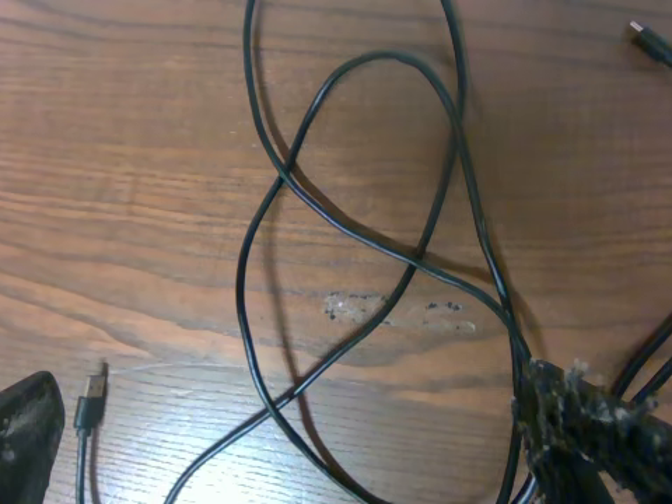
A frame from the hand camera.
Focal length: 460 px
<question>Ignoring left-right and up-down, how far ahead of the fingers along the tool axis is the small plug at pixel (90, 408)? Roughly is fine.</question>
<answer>approximately 13 centimetres</answer>
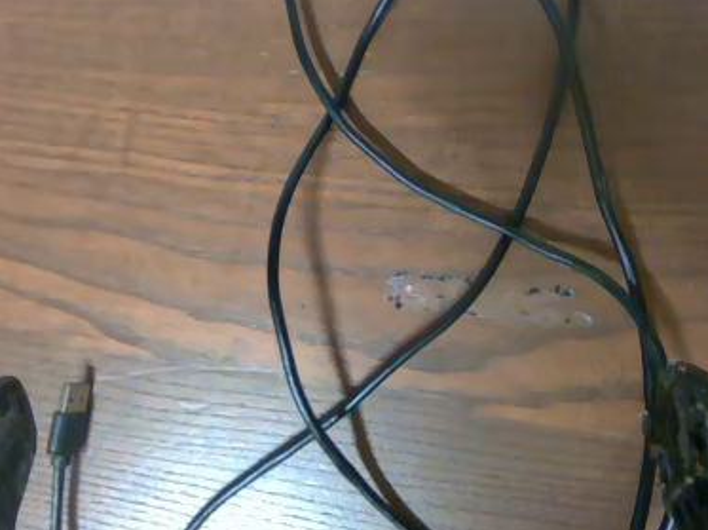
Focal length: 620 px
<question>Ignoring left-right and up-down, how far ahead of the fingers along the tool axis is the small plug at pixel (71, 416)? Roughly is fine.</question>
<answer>approximately 14 centimetres</answer>
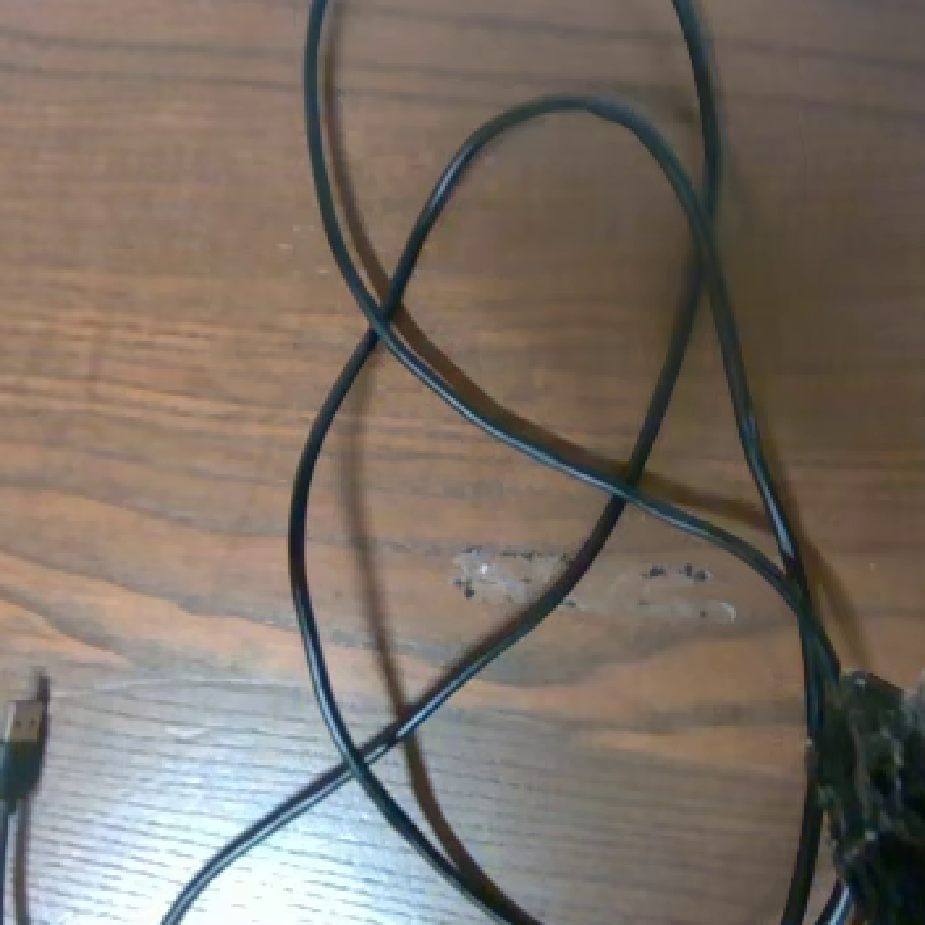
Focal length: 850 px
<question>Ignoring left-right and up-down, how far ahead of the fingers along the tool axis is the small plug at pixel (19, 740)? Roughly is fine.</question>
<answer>approximately 14 centimetres</answer>
